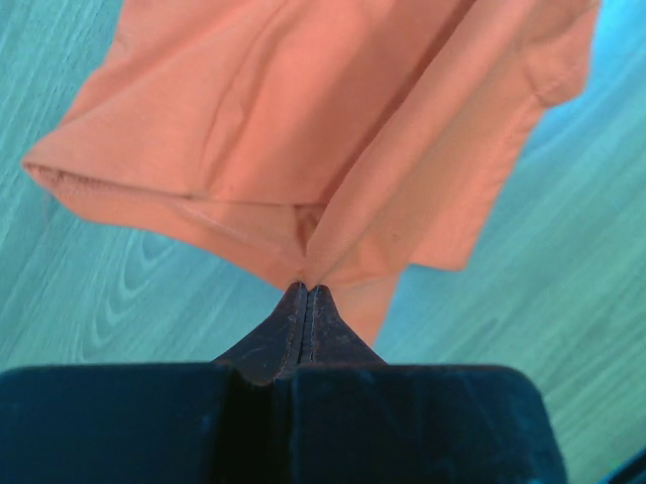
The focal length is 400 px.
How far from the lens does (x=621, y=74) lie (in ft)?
0.710

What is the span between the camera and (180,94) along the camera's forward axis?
19.8 centimetres

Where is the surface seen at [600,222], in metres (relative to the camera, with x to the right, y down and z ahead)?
(0.172, -0.016, 0.245)

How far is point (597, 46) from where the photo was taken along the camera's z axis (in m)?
0.212

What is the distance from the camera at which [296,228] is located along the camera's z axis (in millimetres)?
235

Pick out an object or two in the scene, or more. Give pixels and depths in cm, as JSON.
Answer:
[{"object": "cloth", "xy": [303, 131], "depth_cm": 21.7}]

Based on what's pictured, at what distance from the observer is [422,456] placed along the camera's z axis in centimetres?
2.9

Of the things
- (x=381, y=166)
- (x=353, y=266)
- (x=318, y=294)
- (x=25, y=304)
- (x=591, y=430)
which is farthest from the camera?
(x=591, y=430)

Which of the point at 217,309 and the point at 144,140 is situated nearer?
the point at 144,140

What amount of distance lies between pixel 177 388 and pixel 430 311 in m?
0.248

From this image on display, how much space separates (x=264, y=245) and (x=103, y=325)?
0.427ft

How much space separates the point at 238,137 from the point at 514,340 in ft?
0.738

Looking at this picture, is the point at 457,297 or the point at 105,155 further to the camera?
the point at 457,297

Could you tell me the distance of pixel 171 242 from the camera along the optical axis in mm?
247

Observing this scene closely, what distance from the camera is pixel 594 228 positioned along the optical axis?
24.6 centimetres

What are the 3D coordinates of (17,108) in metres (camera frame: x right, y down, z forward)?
(-0.174, -0.079, 0.220)

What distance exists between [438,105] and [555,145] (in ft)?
0.309

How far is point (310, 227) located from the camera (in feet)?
0.771
